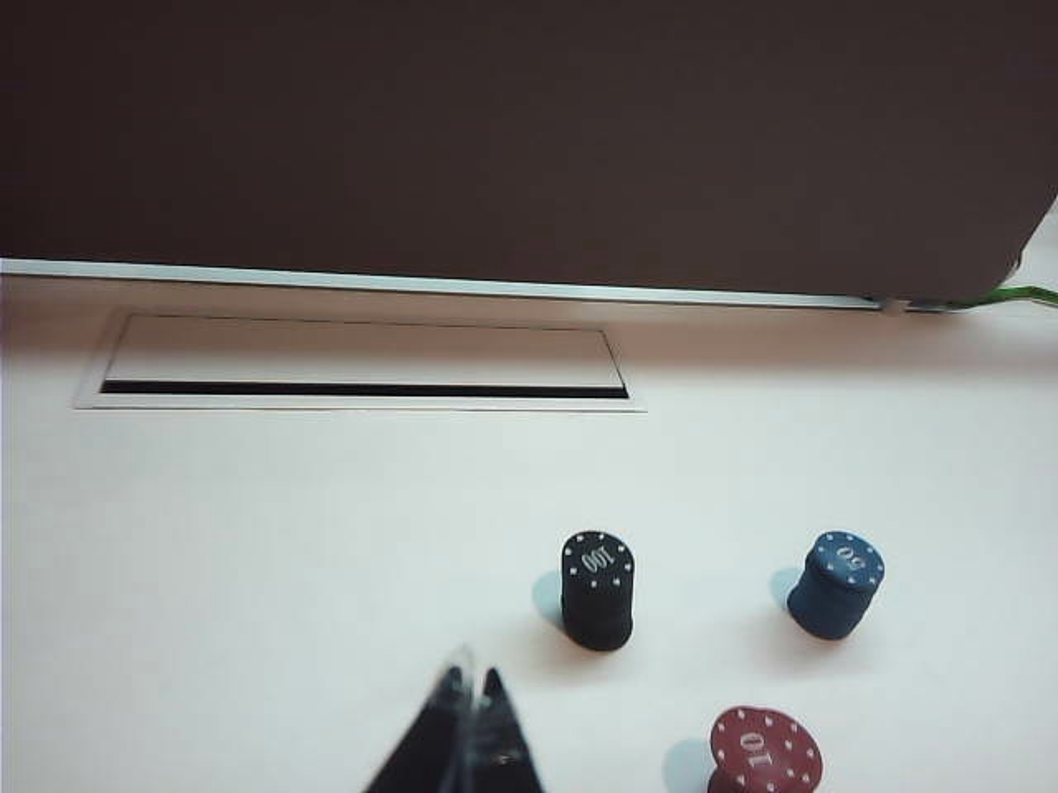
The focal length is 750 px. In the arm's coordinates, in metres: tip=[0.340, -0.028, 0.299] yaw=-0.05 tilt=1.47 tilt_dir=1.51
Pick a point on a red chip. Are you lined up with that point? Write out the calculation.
Red chip: at (764, 747)
Where the gripper would land, going straight down: below the picture
Gap right in the picture ≈ 0.126 m
Gap up in the picture ≈ 0.127 m
Picture right, in the arm's axes = (cos(yaw), sin(yaw)) = (cos(-0.05), sin(-0.05)) = (0.999, -0.050)
Picture up, in the arm's axes = (-sin(yaw), cos(yaw)) = (0.050, 0.999)
Move = gap right × picture right + gap up × picture up = 0.126 × (0.999, -0.050) + 0.127 × (0.050, 0.999) = (0.132, 0.121) m
Goal = tip + move = (0.340, -0.028) + (0.132, 0.121) = (0.472, 0.093) m
Distance to move = √(0.132² + 0.121²) = 0.179 m
Lined up (within 0.02 m)? 0.179 ≥ 0.02, so no
